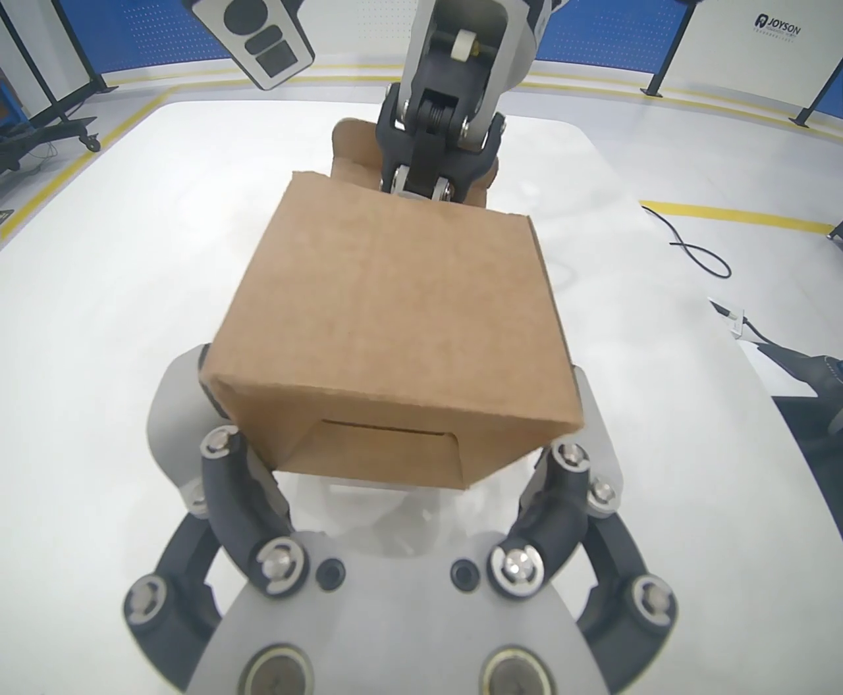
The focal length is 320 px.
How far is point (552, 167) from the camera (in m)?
0.350
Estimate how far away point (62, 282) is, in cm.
22.0
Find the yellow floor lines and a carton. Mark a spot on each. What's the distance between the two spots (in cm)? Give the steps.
Yellow floor lines: at (724, 213), depth ≈ 136.4 cm
Carton: at (394, 316), depth ≈ 7.7 cm
Offset across the image ≈ 164.5 cm
Depth offset = 136.4 - 7.7 = 128.7 cm
Distance = √(offset across the image² + depth offset²) = √(164.5² + 128.7²) = 208.9 cm
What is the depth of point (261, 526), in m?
0.068
